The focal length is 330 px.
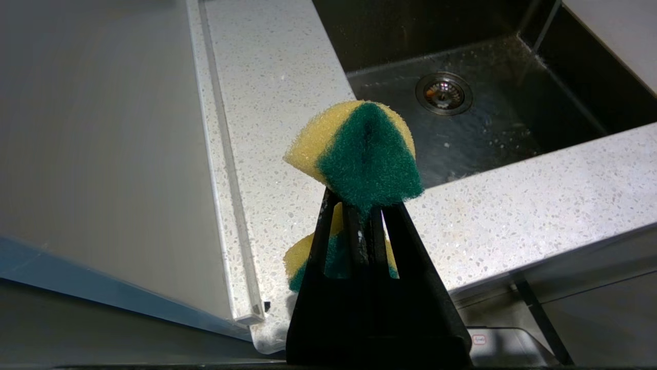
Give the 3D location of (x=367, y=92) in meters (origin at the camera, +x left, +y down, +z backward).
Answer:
(-0.082, -0.204, -0.698)

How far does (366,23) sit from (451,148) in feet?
0.919

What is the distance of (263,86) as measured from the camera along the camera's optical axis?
409 millimetres

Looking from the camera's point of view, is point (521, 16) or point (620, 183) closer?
point (620, 183)

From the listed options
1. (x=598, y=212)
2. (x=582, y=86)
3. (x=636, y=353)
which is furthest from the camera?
(x=636, y=353)

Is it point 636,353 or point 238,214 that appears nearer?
point 238,214

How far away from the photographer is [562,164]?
33.7 centimetres

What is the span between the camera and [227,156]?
0.357m

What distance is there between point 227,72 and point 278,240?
23.8 cm

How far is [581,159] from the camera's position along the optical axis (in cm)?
33.9

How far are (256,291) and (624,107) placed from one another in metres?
0.568

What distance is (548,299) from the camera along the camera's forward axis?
923 millimetres

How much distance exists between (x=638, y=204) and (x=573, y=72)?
1.241 ft

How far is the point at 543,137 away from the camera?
1.986 ft

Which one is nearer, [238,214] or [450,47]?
[238,214]

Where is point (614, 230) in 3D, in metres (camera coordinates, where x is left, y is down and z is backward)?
(-0.264, 0.037, -0.305)

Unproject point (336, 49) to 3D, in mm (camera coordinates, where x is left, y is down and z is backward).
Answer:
(-16, -273, -649)

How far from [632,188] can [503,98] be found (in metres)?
0.386

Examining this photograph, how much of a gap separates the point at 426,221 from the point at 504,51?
1.948 ft

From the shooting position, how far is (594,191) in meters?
0.322

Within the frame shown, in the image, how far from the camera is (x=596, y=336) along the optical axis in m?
0.804

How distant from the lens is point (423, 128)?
637 millimetres

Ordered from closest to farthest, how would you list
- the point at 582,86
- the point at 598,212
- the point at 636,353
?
the point at 598,212 → the point at 582,86 → the point at 636,353
